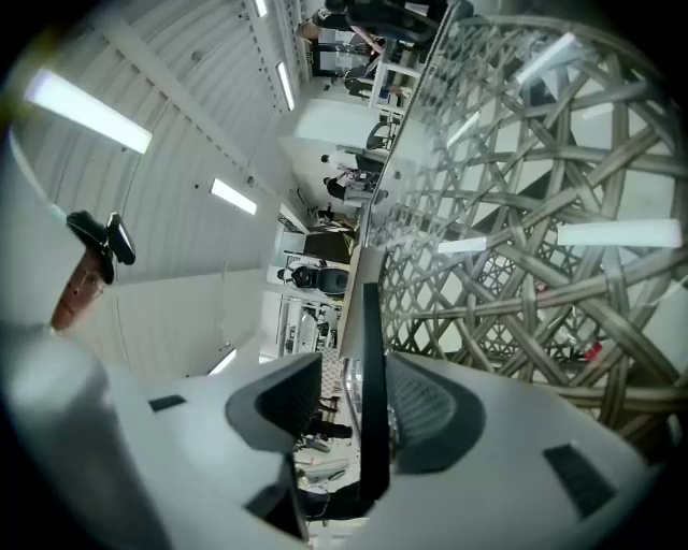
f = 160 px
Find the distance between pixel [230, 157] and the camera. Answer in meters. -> roughly 1.980 m
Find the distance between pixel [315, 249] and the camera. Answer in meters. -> roughly 5.534 m
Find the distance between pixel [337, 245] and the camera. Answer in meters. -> roughly 5.313 m
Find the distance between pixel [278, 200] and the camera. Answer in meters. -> roughly 4.127 m
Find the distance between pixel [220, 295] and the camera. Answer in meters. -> roughly 2.546 m
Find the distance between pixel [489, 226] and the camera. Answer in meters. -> roughly 0.089 m
